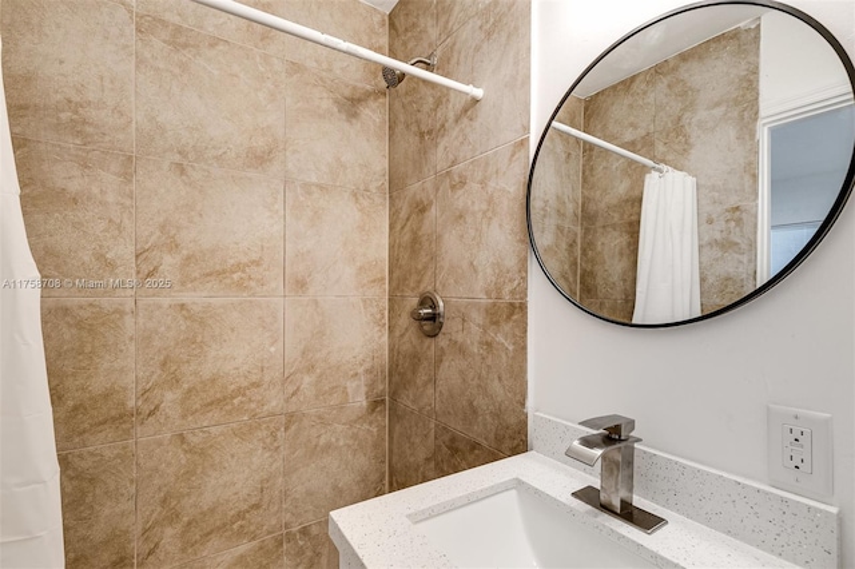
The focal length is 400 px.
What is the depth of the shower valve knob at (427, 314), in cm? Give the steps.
Edges: (428, 291), (428, 337)
True span ≈ 15.6 cm
Span in pixels = 337 - 291 = 46 px
Distance = focal length · true span / span in pixels = 400 · 15.6 / 46 = 135.7 cm
